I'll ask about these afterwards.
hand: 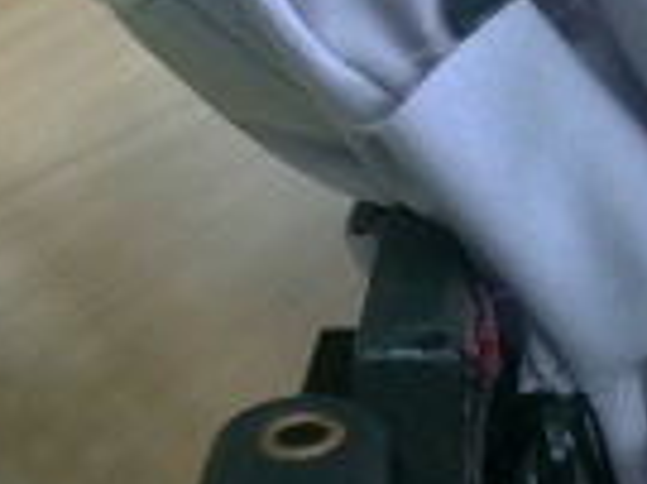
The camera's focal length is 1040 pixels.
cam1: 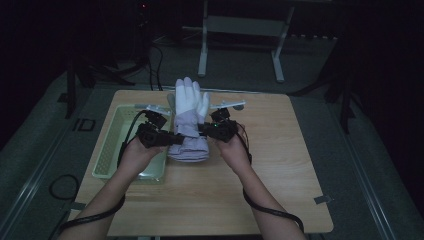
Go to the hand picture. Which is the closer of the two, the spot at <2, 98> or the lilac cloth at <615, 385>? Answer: the lilac cloth at <615, 385>
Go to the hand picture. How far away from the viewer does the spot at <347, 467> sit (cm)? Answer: ~6.9 cm
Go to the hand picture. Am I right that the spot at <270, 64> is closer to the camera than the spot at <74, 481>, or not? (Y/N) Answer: Y
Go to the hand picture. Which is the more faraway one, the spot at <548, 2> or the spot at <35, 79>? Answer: the spot at <35, 79>
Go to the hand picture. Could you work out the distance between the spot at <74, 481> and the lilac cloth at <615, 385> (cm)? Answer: ~19.0 cm
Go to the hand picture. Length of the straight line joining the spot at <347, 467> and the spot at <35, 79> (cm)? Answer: ~24.2 cm
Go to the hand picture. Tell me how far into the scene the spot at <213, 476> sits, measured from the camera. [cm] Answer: ~6.9 cm
